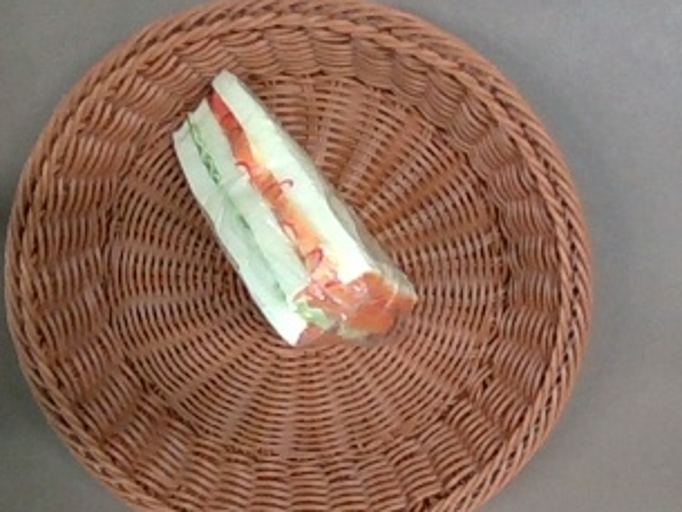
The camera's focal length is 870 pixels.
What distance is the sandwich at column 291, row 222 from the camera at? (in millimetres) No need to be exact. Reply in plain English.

The sandwich at column 291, row 222 sits about 371 mm away.

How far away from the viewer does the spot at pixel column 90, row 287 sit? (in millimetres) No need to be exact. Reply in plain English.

473 mm.

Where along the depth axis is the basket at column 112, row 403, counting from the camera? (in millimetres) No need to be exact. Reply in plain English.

474 mm, roughly.

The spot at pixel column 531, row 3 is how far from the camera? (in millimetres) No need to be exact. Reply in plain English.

It's 452 mm away.

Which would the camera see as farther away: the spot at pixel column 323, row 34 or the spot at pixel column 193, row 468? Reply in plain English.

The spot at pixel column 193, row 468 lies farther out.

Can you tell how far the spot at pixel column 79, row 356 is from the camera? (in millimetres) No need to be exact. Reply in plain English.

466 mm from the camera.

